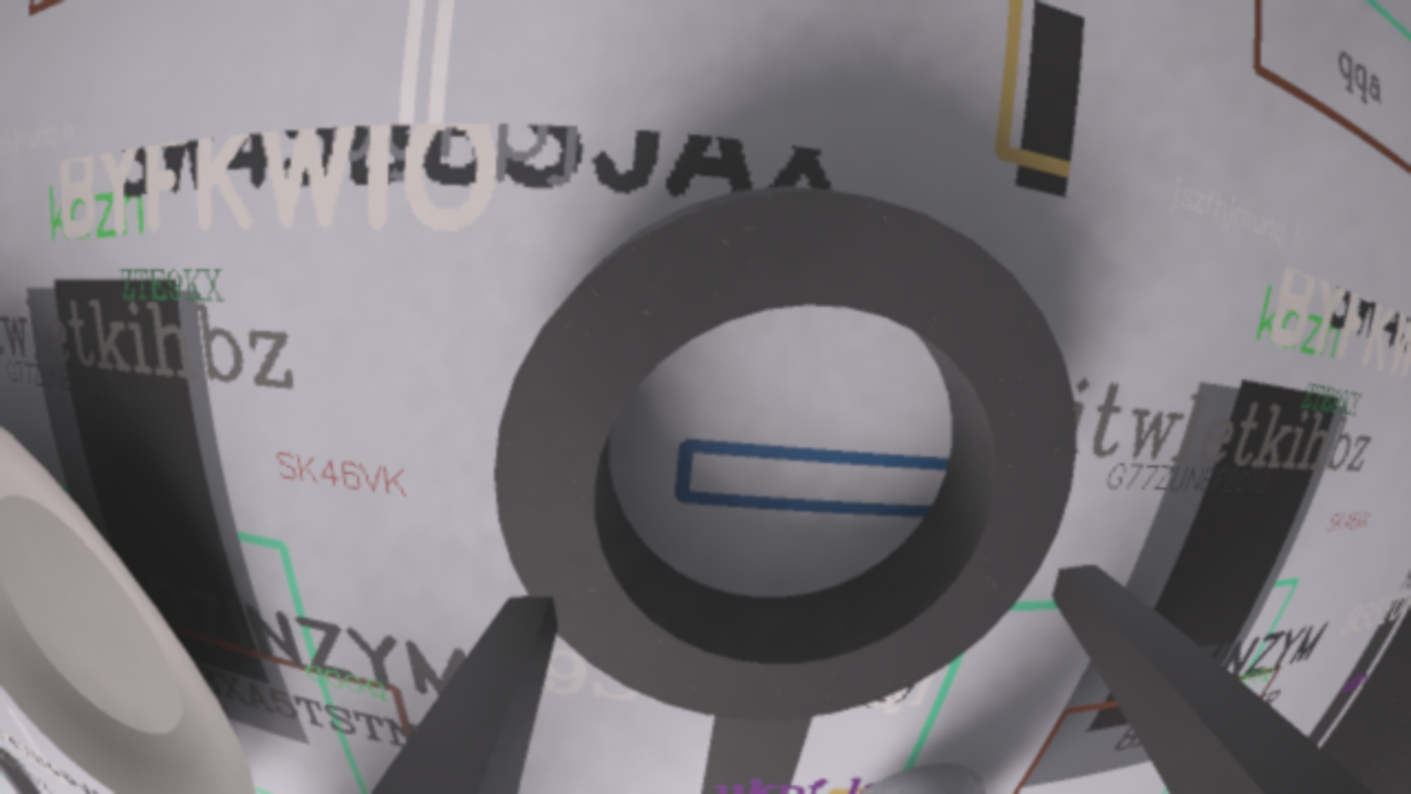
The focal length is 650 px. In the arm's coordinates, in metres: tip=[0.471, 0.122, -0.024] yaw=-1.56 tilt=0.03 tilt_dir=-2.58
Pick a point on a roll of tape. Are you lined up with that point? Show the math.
Roll of tape: at (860, 614)
Where the gripper would land: (782, 470)
Error right in the picture ≈ 0.017 m
Error up in the picture ≈ -0.031 m
Picture right, in the arm's axes = (cos(yaw), sin(yaw)) = (cos(-1.56), sin(-1.56)) = (0.011, -1.000)
Picture up, in the arm's axes = (-sin(yaw), cos(yaw)) = (1.000, 0.011)
Move = error right × picture right + error up × picture up = 0.017 × (0.011, -1.000) + (-0.031) × (1.000, 0.011) = (-0.031, -0.017) m
Goal = tip + move = (0.471, 0.122) + (-0.031, -0.017) = (0.440, 0.105) m
Distance to move = √((-0.031)² + (-0.017)²) = 0.035 m
Lined up (within 0.02 m)? 0.035 ≥ 0.02, so no
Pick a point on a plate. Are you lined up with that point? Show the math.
Plate: at (100, 651)
Where the gripper would land: (782, 470)
Error right in the picture ≈ -0.255 m
Error up in the picture ≈ -0.079 m
Picture right, in the arm's axes = (cos(yaw), sin(yaw)) = (cos(-1.56), sin(-1.56)) = (0.011, -1.000)
Picture up, in the arm's axes = (-sin(yaw), cos(yaw)) = (1.000, 0.011)
Move = error right × picture right + error up × picture up = -0.255 × (0.011, -1.000) + (-0.079) × (1.000, 0.011) = (-0.082, 0.254) m
Goal = tip + move = (0.471, 0.122) + (-0.082, 0.254) = (0.389, 0.376) m
Distance to move = √((-0.082)² + 0.254²) = 0.267 m
Lined up (within 0.02 m)? 0.267 ≥ 0.02, so no
